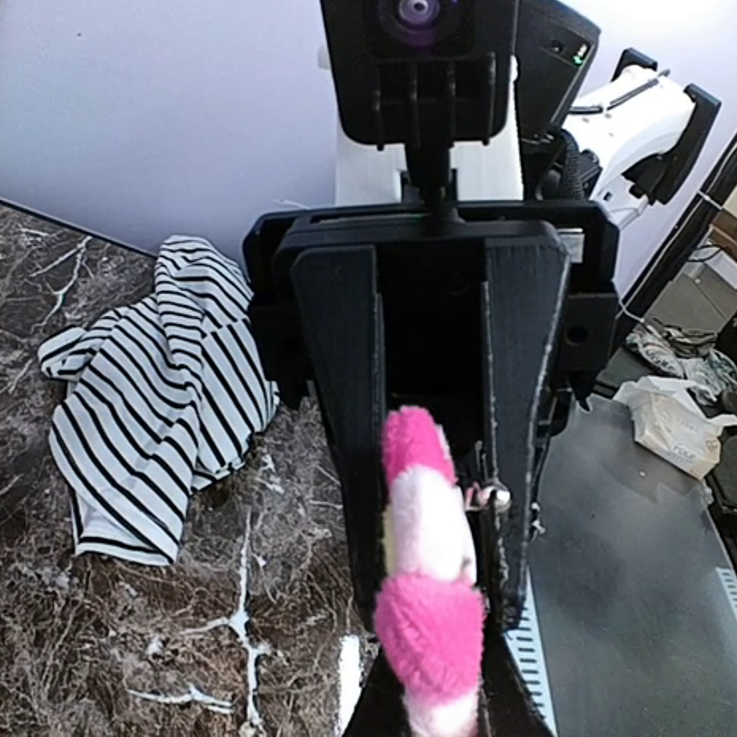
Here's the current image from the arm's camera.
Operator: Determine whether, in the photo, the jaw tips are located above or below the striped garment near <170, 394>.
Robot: below
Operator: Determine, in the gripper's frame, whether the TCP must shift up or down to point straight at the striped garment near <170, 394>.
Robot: down
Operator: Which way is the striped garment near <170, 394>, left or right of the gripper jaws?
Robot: left
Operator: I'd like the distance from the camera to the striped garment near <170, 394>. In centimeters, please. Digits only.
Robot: 43.3
